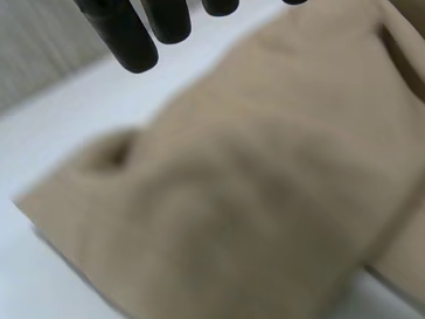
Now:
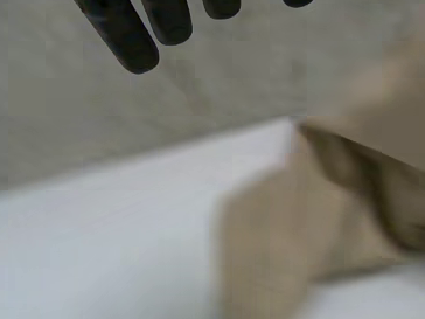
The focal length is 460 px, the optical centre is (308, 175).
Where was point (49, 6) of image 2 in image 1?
out of view
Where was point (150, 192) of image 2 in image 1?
[34, 104]
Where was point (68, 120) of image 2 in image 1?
out of view
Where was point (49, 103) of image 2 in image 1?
out of view
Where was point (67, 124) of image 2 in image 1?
out of view
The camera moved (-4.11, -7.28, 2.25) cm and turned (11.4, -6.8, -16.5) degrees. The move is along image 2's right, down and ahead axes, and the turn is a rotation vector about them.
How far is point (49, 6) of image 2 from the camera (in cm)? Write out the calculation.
Same point in image 1: out of view, so can't triangulate
Depth by eye ≈ 52.7 cm
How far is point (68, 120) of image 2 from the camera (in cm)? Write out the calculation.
Same point in image 1: out of view, so can't triangulate
Depth by eye ≈ 58.6 cm
